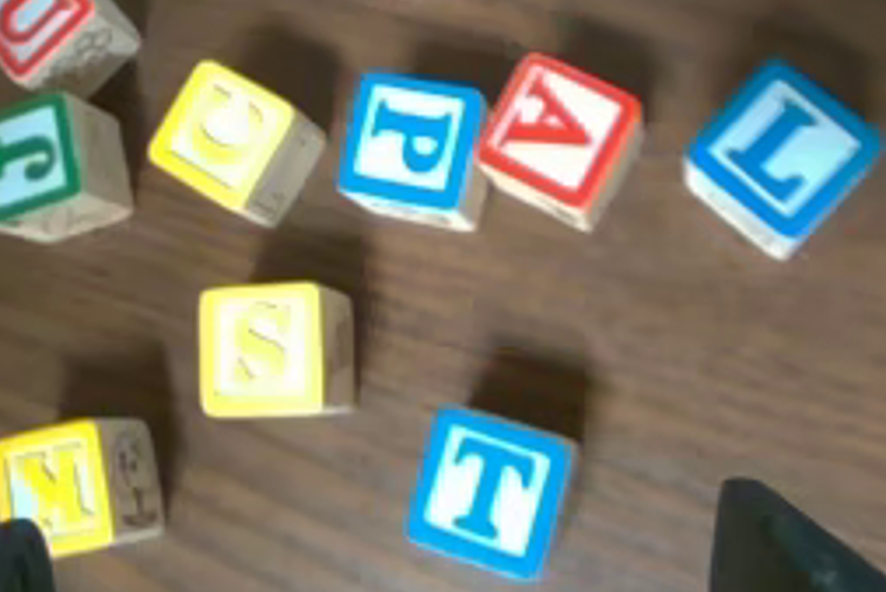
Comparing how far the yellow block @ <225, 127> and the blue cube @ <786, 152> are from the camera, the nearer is the blue cube.
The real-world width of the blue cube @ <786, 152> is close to 3.0 centimeters.
